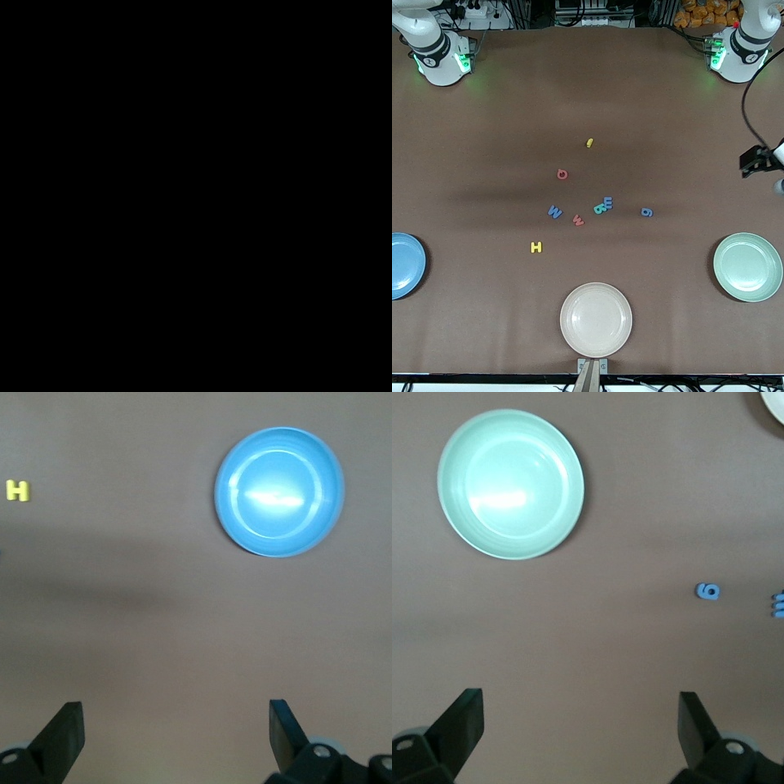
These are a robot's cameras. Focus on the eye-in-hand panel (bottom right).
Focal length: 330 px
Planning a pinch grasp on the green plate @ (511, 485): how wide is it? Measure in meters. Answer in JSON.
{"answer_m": 0.201}
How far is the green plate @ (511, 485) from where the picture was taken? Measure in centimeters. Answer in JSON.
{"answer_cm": 47.5}
